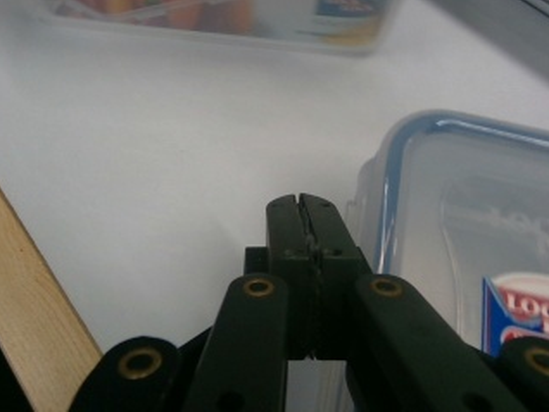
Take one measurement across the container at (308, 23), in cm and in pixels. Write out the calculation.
Real size ≈ 16.0 cm
Edge pixels: (69, 24), (382, 24)
Size in pixels = 382 - 69 = 313 px
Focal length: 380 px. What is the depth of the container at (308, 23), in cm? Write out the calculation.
Distance from the camera = focal length × real size / size in pixels = 380 × 16.0 / 313 = 19.4 cm
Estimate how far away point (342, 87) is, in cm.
17.8
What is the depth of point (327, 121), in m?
0.170
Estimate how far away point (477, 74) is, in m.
0.185
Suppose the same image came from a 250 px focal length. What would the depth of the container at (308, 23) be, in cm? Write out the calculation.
Distance from the camera = focal length × real size / size in pixels = 250 × 16.0 / 313 = 12.8 cm
